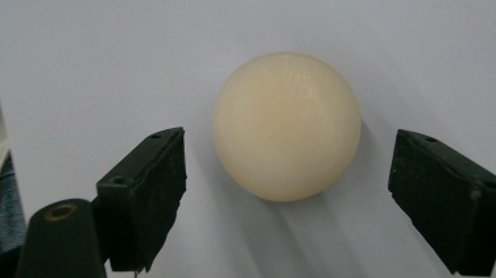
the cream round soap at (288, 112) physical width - 63 mm
